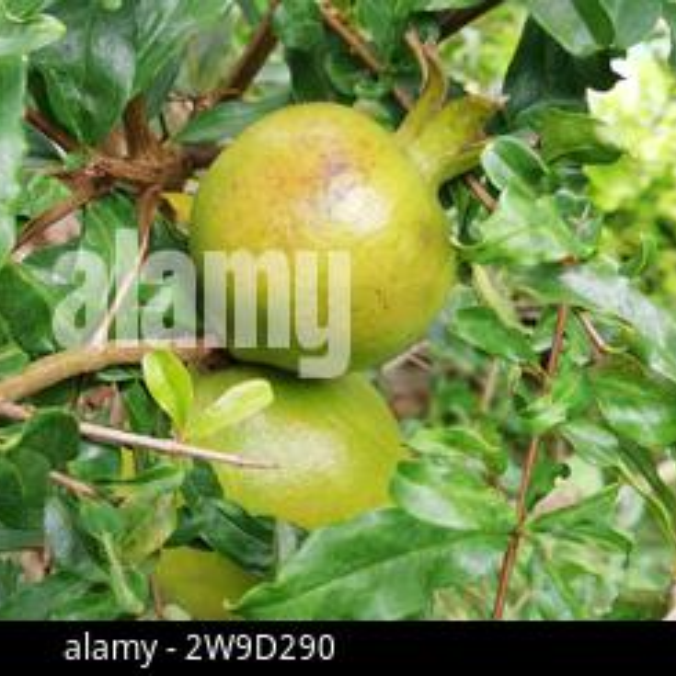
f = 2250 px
What is the maximum extent of the green leaf at pixel (x=373, y=567) in mm? 58mm.
I need the width of the young green pomegranate at pixel (x=338, y=216). [mm] 65mm.
Let's figure out how wide the green leaf at pixel (x=373, y=567) is. [mm] 23mm.
